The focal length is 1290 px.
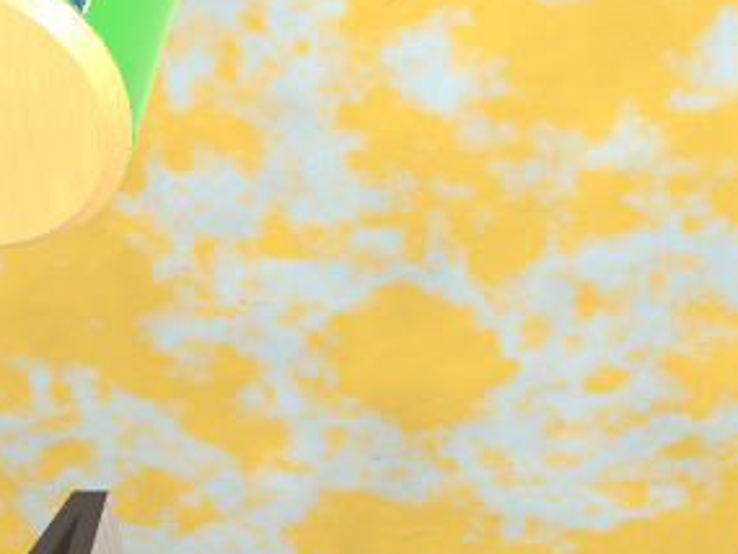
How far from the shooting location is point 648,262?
41.3 centimetres

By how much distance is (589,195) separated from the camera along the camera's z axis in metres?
0.40

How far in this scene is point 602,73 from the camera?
1.212 ft

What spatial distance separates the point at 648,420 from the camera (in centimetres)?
45.8

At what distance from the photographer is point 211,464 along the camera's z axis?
47.9 centimetres
